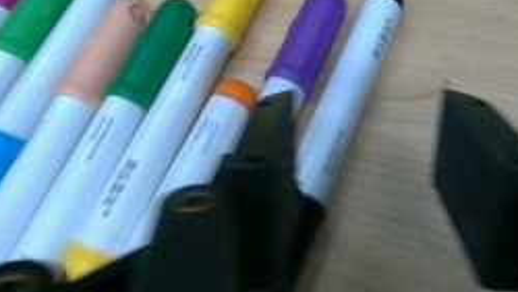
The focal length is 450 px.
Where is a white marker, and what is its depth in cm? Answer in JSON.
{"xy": [127, 193], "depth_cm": 13.4}
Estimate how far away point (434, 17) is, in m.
0.18
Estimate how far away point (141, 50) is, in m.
0.16
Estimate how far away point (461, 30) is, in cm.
17.8
